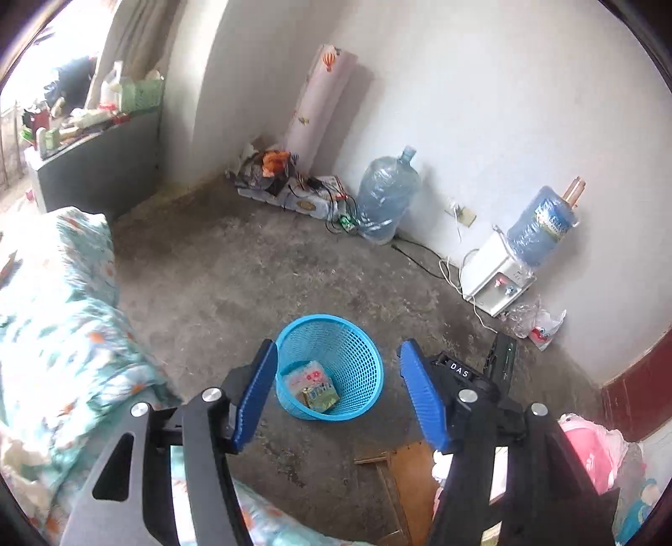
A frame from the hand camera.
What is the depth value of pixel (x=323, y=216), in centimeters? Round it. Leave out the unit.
121
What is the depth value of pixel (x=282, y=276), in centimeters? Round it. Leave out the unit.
92
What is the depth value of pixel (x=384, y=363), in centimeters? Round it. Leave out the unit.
84
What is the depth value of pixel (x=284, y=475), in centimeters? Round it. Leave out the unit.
51
